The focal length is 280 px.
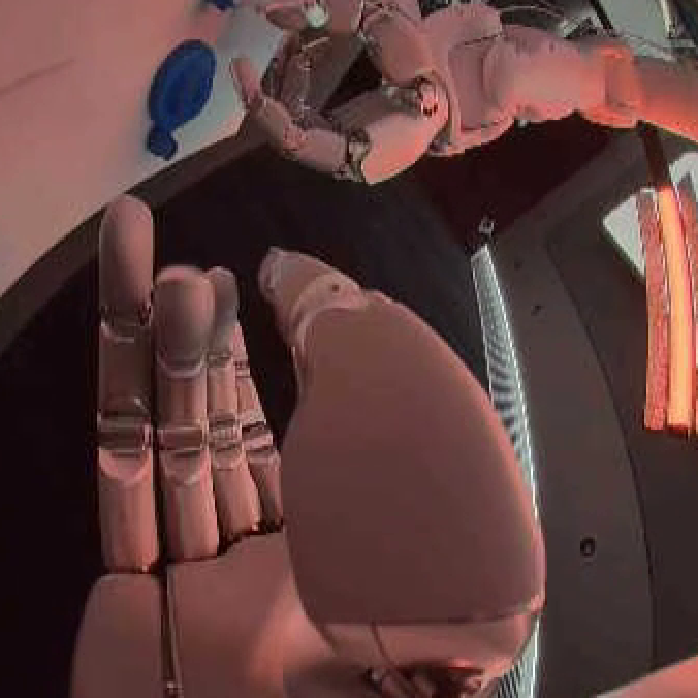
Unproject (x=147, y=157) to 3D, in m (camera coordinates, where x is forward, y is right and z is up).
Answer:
(0.173, -0.163, 0.133)

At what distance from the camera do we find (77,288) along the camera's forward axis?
6.65 inches

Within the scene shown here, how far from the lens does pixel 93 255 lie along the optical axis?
18.3 centimetres

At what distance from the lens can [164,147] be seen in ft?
0.548

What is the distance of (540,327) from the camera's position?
1.919 metres

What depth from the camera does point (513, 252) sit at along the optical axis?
8.030ft

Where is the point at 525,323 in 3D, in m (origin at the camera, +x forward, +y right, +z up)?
(2.063, 1.457, 0.181)

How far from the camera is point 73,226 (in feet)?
0.425

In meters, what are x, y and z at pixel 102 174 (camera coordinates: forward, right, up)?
(0.132, -0.170, 0.105)

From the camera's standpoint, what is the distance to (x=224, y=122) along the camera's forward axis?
261mm

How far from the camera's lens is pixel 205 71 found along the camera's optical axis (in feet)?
0.493

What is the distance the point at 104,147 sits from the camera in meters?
0.119
